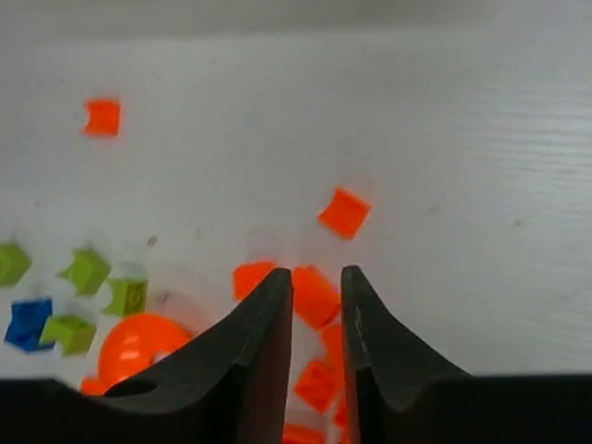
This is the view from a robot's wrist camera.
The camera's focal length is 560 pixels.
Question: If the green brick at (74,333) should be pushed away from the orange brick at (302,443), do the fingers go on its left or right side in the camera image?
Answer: Right.

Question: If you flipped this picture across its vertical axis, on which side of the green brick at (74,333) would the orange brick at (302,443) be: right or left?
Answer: Left.

